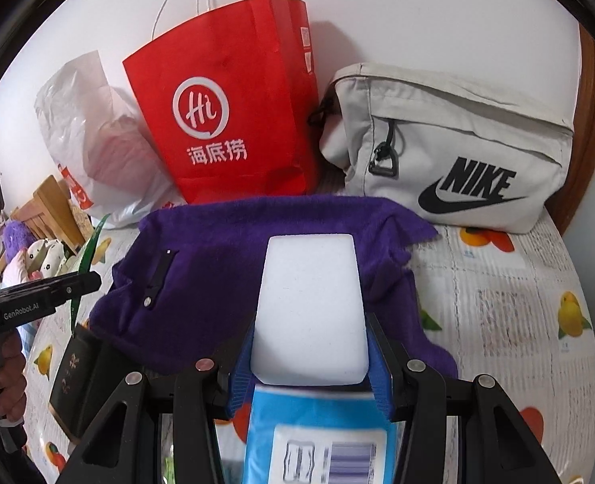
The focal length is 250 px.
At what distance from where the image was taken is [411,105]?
0.20 m

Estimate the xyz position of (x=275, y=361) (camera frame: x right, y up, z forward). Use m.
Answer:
(-0.010, -0.049, 0.094)

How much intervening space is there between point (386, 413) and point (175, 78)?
351mm

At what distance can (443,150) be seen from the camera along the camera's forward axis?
207 millimetres

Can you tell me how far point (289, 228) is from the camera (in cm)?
29.7

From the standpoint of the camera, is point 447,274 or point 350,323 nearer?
point 350,323

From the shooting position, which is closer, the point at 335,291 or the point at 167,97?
the point at 335,291

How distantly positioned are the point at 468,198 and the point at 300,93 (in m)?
0.23

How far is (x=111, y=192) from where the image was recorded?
0.31 m

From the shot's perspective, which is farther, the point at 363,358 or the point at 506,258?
the point at 506,258

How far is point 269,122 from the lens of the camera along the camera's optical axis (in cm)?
25.3

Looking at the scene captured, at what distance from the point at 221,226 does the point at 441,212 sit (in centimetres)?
27.4

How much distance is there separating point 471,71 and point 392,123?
0.668ft

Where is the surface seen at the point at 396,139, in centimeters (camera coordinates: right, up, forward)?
(10.3, 11.0, 22.9)

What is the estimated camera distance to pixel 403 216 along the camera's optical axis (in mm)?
242

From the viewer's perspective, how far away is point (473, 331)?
6.96 inches

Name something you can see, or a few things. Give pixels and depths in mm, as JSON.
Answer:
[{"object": "grey Nike pouch", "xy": [458, 151], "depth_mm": 201}, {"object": "blue tissue pack", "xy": [318, 443], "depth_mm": 102}, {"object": "white sponge block", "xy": [310, 307], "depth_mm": 110}]

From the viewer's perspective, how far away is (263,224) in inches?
12.04
